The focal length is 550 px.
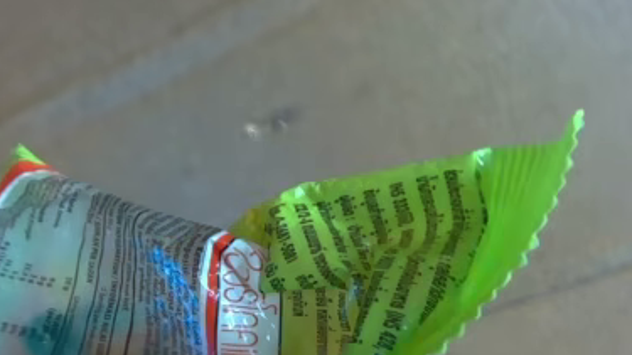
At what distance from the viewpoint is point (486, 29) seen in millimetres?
194

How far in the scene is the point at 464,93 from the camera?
199mm

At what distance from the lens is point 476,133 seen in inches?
7.88

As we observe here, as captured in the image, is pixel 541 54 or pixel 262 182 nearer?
pixel 541 54

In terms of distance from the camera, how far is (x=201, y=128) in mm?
218

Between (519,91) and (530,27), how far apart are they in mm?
22

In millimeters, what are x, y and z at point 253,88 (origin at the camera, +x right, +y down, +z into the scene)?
(-24, -34, 212)

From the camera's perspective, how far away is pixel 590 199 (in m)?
0.194

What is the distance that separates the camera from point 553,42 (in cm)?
19.0

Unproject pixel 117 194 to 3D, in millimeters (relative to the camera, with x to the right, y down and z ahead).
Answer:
(-84, 7, 229)

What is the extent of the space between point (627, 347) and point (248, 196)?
0.155 metres

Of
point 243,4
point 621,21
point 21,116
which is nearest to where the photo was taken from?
point 621,21

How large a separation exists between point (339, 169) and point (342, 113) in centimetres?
2.1

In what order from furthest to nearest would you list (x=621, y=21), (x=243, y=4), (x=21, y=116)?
(x=21, y=116) → (x=243, y=4) → (x=621, y=21)

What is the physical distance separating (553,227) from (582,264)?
18mm

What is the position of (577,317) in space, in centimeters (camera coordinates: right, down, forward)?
(9.8, 5.3, 20.2)

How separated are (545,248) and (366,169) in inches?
2.83

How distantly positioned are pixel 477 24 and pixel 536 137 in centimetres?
4.5

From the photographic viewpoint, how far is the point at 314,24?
20.5cm

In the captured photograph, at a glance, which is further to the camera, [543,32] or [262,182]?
[262,182]

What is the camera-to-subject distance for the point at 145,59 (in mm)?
218

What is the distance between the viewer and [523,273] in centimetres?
20.4
